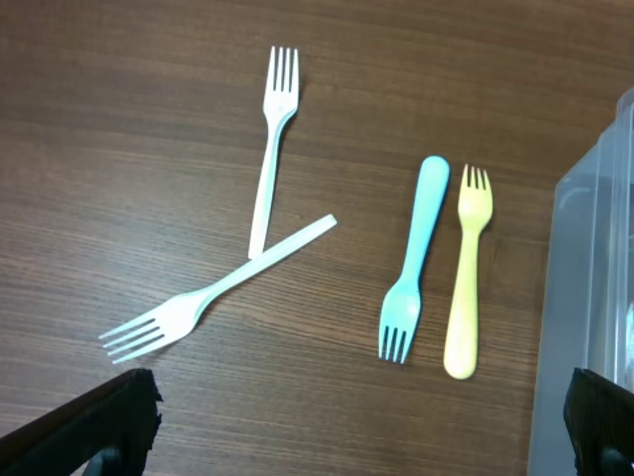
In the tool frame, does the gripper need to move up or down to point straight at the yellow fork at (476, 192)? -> Down.
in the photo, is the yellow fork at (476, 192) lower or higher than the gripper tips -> Higher.
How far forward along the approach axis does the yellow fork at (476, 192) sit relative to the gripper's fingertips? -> Approx. 9.3 in.
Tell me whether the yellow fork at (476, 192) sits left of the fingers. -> No.
